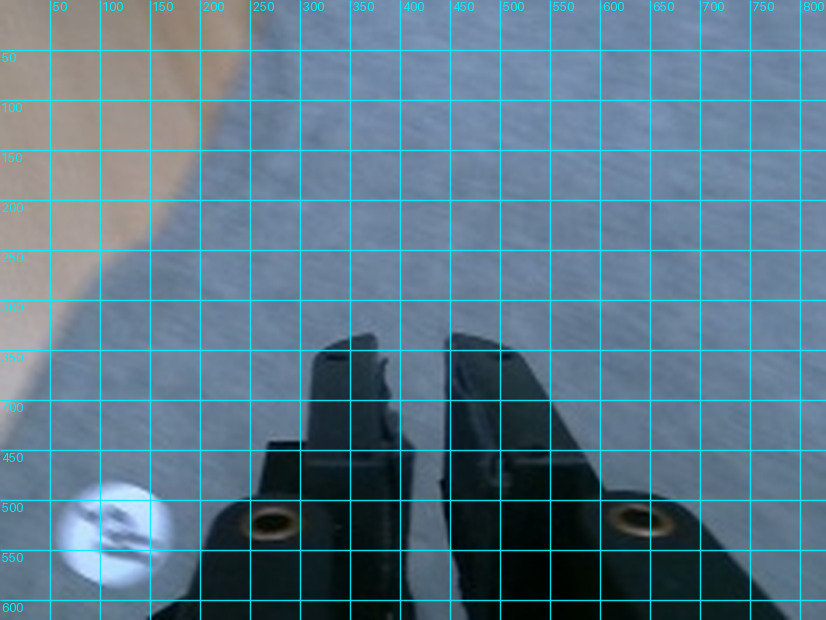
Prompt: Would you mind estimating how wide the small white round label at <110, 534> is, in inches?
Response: about 0.8 inches

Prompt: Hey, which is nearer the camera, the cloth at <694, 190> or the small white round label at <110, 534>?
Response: the small white round label

